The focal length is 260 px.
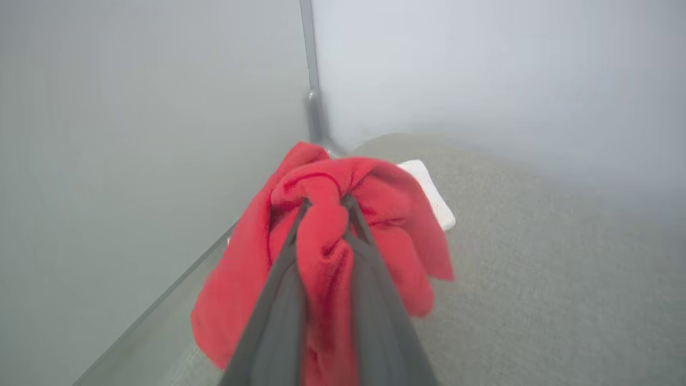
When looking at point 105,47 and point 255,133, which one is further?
point 255,133

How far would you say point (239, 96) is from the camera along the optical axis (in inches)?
18.15

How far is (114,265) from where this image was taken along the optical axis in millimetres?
380

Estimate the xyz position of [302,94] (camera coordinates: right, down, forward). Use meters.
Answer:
(-0.088, -0.211, 0.605)

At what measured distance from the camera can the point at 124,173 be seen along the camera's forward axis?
13.63 inches

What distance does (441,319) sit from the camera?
0.697 ft

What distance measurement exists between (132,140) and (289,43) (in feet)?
1.065

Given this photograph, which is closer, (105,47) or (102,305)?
(105,47)

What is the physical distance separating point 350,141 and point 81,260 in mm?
587

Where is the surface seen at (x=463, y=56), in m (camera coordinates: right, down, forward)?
(0.198, -0.208, 0.415)

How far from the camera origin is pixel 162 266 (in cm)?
45.5

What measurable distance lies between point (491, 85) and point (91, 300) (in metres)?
0.693

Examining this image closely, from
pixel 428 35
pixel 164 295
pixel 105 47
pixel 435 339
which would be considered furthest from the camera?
pixel 164 295

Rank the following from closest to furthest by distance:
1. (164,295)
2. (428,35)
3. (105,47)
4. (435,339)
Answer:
(435,339), (105,47), (428,35), (164,295)

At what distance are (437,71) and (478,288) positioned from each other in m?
0.375

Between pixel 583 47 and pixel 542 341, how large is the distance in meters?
0.358

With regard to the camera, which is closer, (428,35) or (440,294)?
(440,294)

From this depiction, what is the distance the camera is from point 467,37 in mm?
394

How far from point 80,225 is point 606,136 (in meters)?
0.732

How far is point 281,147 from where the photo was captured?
2.011ft

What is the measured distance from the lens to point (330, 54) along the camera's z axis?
57.5 cm

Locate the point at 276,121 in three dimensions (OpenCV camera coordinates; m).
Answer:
(-0.138, -0.137, 0.568)

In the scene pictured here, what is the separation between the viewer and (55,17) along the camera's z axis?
0.233 metres
